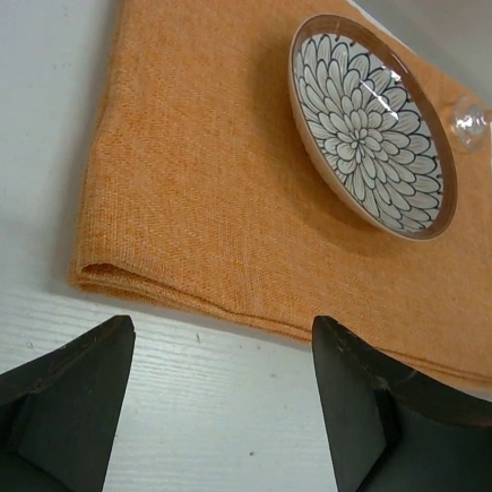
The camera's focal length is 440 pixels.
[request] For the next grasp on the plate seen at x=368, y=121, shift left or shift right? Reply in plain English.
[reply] Right, no doubt.
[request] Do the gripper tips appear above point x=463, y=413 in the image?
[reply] Yes.
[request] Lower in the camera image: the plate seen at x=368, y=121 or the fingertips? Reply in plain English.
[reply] In the camera image, the fingertips appear lower than the plate seen at x=368, y=121.
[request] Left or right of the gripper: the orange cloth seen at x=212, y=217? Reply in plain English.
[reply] Left, that's it.
